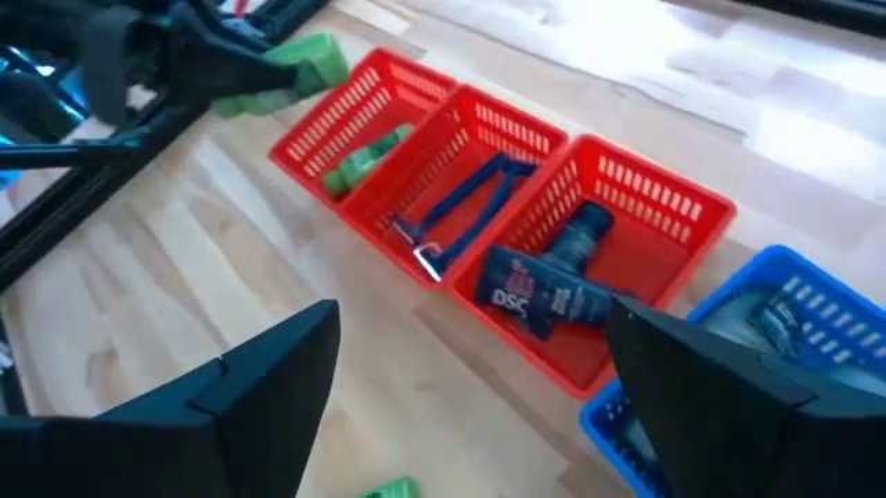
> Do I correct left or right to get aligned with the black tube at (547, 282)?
Right.
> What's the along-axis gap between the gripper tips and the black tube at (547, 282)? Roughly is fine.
Around 7 in.
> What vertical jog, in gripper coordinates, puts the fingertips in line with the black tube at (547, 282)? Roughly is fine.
3 in down.
